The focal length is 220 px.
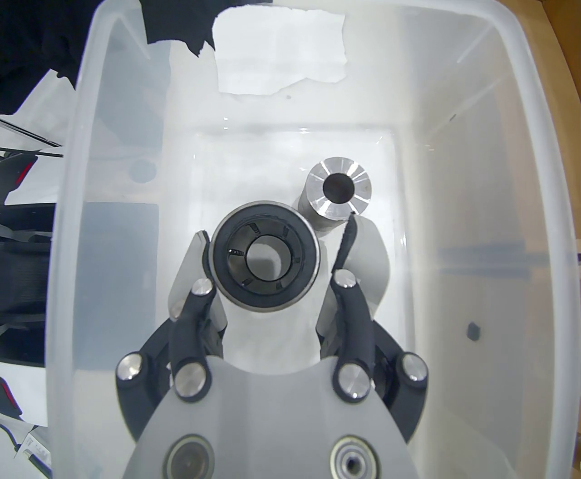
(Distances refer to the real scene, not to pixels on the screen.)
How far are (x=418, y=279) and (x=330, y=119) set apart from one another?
0.142 metres

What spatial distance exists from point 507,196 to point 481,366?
0.088 metres

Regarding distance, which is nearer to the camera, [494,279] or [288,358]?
[494,279]

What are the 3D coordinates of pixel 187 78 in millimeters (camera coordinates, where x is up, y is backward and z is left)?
(94, -132, 60)

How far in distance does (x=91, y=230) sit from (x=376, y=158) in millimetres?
189

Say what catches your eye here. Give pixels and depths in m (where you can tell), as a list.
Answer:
- clear bin (455, 180)
- black-rimmed ring (236, 276)
- metal sleeve (317, 180): 0.124 m

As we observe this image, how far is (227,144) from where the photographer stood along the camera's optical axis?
0.180 m

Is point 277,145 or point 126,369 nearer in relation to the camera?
point 126,369

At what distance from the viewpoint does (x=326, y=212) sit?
0.121 m

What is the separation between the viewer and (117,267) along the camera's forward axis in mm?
96

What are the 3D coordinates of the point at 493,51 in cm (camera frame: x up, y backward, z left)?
(8.7, -9.3, -10.3)

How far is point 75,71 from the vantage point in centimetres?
32.7

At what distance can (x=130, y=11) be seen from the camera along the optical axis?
0.297 ft

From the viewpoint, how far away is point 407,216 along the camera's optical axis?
0.170 metres

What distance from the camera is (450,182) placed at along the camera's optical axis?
0.423 feet

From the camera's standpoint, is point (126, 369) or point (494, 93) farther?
point (494, 93)

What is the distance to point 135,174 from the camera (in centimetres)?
11.2

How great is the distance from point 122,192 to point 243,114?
0.108 meters
